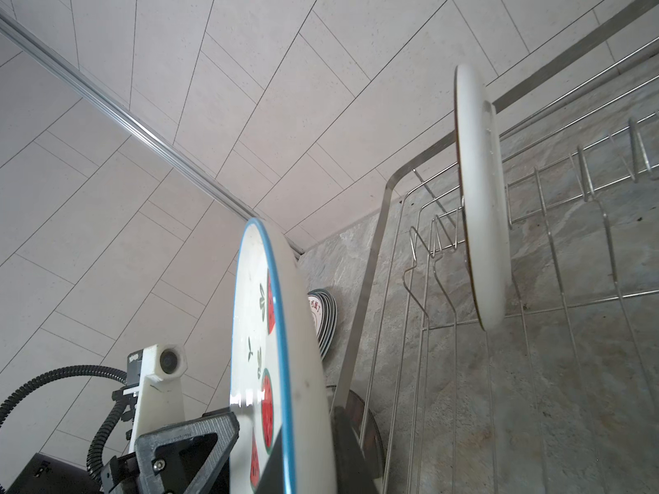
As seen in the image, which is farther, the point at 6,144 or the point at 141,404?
the point at 6,144

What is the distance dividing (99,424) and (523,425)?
728 mm

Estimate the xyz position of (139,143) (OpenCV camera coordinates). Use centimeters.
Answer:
(-51.3, -25.7, 72.1)

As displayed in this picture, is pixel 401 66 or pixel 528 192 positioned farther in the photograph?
pixel 401 66

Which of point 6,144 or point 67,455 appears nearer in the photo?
point 67,455

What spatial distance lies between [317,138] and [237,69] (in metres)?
0.192

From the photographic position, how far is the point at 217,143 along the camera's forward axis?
69.1 centimetres

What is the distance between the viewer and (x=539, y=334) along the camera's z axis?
0.261 metres

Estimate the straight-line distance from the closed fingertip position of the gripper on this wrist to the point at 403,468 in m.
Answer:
0.254

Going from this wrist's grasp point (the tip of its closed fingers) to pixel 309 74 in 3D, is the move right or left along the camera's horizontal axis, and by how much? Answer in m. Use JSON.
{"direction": "left", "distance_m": 0.030}

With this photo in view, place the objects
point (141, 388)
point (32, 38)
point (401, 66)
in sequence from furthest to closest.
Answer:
point (32, 38), point (401, 66), point (141, 388)

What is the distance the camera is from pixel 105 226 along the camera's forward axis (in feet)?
2.051

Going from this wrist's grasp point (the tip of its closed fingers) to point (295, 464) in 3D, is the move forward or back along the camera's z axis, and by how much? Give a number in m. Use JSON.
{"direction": "back", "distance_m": 0.033}

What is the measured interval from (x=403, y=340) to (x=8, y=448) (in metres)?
0.720

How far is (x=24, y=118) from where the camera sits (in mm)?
591

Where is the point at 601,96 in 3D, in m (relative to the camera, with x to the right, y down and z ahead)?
(0.320, -0.165, 0.371)

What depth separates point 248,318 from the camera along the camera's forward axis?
0.623ft

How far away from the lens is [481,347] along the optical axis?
291 mm

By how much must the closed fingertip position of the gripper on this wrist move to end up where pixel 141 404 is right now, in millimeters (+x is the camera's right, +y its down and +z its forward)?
(-147, 65, 119)

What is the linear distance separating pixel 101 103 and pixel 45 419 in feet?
2.231

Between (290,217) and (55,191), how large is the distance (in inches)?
21.77

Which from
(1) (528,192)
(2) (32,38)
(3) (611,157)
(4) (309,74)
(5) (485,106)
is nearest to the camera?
(5) (485,106)

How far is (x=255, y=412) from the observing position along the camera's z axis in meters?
0.177

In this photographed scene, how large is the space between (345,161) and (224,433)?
1.762 ft

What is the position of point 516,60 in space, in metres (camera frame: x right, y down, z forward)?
(0.251, -0.234, 0.416)

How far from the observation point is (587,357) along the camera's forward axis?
22.8 cm

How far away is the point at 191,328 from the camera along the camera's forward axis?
2.210 ft
